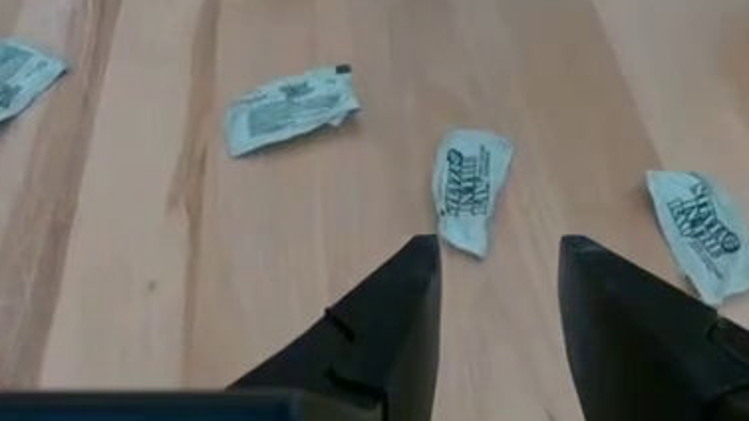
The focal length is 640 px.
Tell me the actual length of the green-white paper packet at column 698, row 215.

About 0.052 metres.

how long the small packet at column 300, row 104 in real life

My estimate is 0.055 metres.

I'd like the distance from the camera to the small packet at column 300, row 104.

Approximately 0.271 metres.

